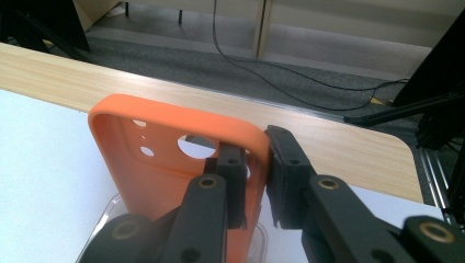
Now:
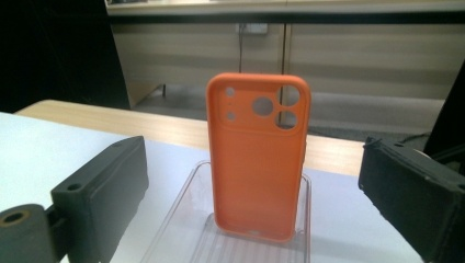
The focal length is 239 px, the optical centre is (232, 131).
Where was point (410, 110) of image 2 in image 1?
[392, 53]
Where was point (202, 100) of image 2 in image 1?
[172, 25]
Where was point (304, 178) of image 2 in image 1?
[260, 228]
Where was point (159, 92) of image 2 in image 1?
[121, 10]
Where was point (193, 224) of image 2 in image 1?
hidden
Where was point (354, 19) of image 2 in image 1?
out of view
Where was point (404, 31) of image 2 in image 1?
out of view
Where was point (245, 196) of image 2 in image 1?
hidden
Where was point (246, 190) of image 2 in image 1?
hidden
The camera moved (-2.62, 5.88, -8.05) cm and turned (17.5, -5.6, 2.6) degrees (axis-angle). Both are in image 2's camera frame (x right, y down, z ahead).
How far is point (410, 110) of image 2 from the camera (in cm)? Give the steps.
Match in image 1: (392, 53)
Lens distortion: small
Without the rotation = (392, 53) rotated by (-17.5, 5.6, -2.6) degrees = (416, 118)
Disparity in y = 118 - 110 = 8 px, too small to triangulate
Depth by eye ≈ 164.5 cm
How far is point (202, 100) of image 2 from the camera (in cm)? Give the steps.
Match in image 1: (172, 25)
Lens distortion: small
Without the rotation = (172, 25) rotated by (-17.5, 5.6, -2.6) degrees = (197, 107)
Disparity in y = 107 - 100 = 7 px, too small to triangulate
Depth by eye ≈ 198.5 cm
